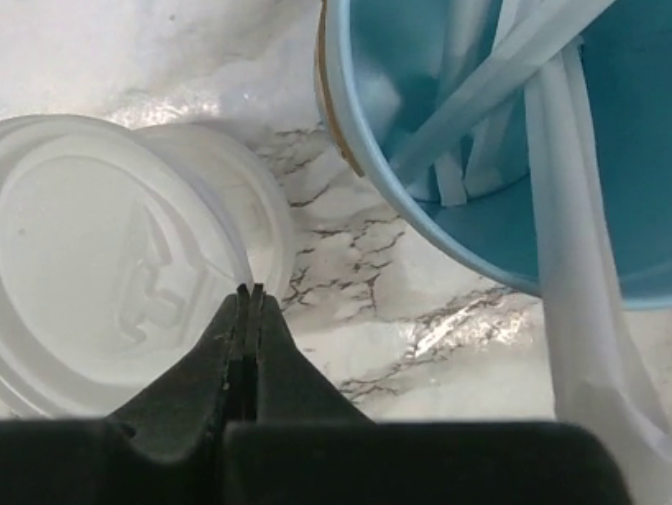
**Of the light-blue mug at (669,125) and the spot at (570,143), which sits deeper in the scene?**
the light-blue mug at (669,125)

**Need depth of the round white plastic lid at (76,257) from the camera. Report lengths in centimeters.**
16.4 centimeters

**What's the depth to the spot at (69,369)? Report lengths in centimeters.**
17.1 centimeters

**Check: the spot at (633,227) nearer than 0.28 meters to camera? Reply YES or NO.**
YES

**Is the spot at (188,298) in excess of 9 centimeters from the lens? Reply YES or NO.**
YES

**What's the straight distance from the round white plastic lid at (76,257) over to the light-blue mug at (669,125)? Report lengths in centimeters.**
16.0 centimeters

